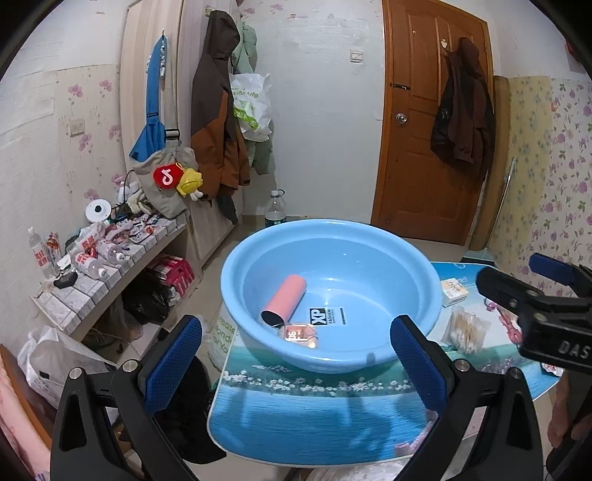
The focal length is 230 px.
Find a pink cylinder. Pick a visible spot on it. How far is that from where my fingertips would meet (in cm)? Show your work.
Where the fingertips would meet: at (295, 309), depth ≈ 13.1 cm
Pink cylinder: at (278, 311), depth ≈ 28.2 cm
Ahead = object depth − fingertip depth = 28.2 − 13.1 = 15.1 cm
Right of the fingertips ≈ -2.2 cm
Down from the fingertips ≈ 4.3 cm
Total distance = √(ahead² + right² + down²) = √(15.1² + (-2.2)² + 4.3²) = 15.9 cm
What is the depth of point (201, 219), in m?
1.135
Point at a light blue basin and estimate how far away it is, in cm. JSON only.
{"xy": [360, 269], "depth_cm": 35.2}
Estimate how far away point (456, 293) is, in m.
0.314
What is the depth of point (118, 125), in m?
0.790
